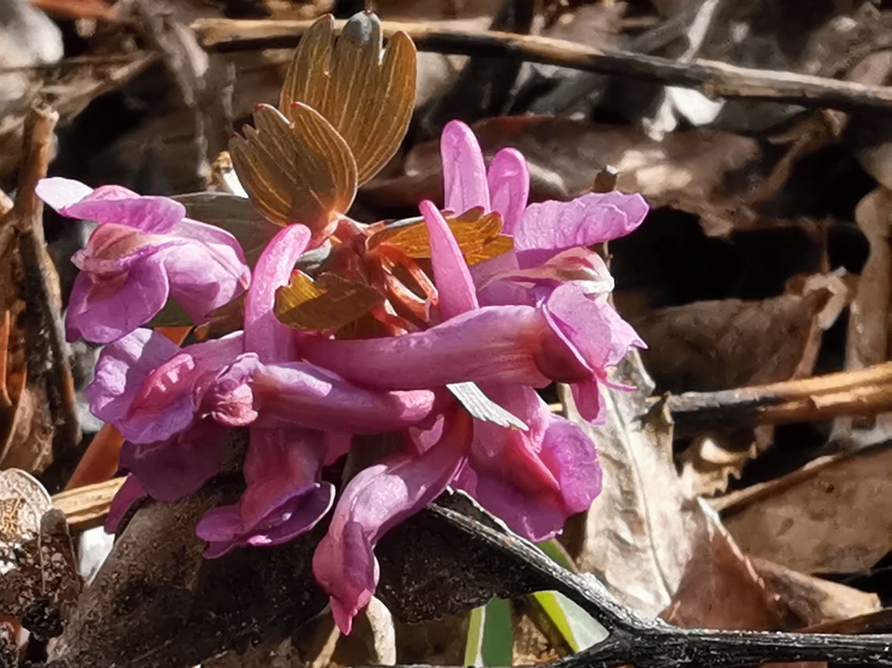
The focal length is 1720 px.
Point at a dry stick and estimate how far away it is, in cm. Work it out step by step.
Pixel: (39, 291)
Edge pixels: (27, 118), (60, 466)
Size in pixels = √((60 − 27)² + (466 − 118)²) = 350 px
True size ≈ 3.0 cm
Distance = focal length × true size ÷ size in pixels = 1720 × 3.0 ÷ 350 = 14.7 cm
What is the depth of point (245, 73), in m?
0.197
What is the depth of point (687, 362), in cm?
17.6
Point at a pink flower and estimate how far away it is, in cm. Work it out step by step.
Pixel: (492, 349)
Edge pixels: (306, 358), (638, 337)
Size in pixels = √((638 − 306)² + (358 − 337)²) = 333 px
True size ≈ 2.0 cm
Distance = focal length × true size ÷ size in pixels = 1720 × 2.0 ÷ 333 = 10.3 cm
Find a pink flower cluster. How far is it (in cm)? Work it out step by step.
Pixel: (357, 375)
Edge pixels: (94, 379), (641, 344)
Size in pixels = √((641 − 94)² + (379 − 344)²) = 548 px
True size ≈ 3.4 cm
Distance = focal length × true size ÷ size in pixels = 1720 × 3.4 ÷ 548 = 10.7 cm
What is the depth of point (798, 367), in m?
0.173
